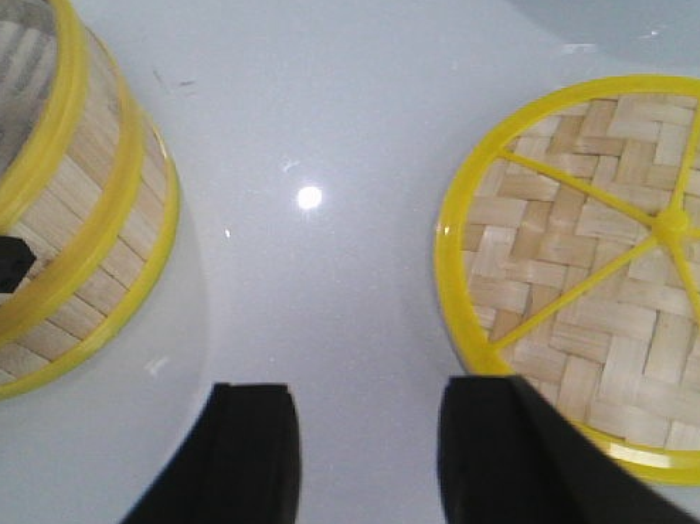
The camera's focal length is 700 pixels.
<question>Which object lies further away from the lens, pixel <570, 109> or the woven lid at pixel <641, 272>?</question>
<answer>Pixel <570, 109>.</answer>
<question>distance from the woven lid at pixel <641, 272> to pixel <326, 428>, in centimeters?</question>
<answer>17.1cm.</answer>
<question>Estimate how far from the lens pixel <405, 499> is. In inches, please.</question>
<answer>13.4in.</answer>
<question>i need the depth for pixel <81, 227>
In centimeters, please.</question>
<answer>33.5cm.</answer>
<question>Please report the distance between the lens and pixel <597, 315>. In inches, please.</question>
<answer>13.0in.</answer>
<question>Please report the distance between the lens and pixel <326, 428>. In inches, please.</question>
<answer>14.1in.</answer>
